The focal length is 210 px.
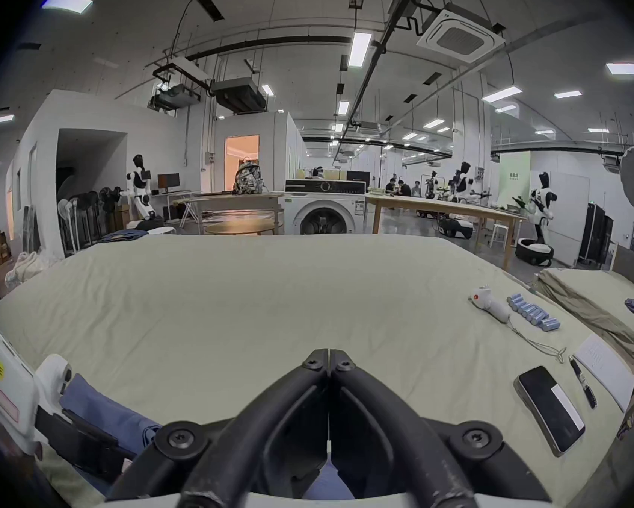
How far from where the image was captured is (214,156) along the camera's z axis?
229.65 inches

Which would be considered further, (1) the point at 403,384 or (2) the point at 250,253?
(2) the point at 250,253

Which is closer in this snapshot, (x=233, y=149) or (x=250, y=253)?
(x=250, y=253)

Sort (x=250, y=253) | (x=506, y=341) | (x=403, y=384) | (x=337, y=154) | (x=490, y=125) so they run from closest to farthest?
(x=403, y=384), (x=506, y=341), (x=250, y=253), (x=490, y=125), (x=337, y=154)

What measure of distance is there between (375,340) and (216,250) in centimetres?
69.6

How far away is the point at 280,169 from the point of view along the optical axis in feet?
20.012

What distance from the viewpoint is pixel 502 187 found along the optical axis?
3568 millimetres

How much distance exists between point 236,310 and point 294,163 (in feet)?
24.985

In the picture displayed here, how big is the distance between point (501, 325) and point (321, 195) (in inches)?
52.89

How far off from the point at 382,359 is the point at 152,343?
40.1cm

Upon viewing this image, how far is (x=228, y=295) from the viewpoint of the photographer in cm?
47.1

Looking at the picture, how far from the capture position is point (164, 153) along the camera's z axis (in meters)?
4.485

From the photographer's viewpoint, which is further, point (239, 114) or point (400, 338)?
point (239, 114)

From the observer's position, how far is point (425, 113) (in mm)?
6437

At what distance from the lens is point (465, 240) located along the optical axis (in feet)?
11.813

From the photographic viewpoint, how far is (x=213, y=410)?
20.2 cm

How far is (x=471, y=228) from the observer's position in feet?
11.475

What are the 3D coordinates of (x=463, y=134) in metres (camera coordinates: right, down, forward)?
(4.370, -3.654, 4.775)

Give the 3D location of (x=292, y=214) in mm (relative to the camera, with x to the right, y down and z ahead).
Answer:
(-179, -292, 1544)

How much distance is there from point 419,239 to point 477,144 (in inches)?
256.66

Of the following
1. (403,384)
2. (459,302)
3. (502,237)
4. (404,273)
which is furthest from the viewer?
(502,237)

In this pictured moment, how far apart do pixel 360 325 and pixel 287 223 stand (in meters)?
1.280

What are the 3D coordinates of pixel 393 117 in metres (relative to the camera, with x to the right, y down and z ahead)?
(3.088, -5.642, 7.273)
